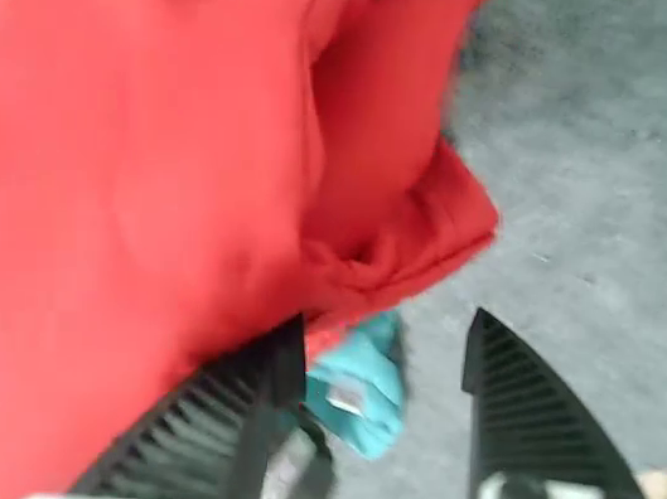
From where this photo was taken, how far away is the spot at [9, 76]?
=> Approx. 14.8cm.
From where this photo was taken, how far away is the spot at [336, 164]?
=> Approx. 12.1cm.
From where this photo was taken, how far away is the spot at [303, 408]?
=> Approx. 22.8cm.
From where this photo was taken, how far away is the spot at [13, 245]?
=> Approx. 11.3cm.
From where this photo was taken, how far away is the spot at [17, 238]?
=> Approx. 11.3cm.
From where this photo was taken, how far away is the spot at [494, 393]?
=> Approx. 10.2cm.
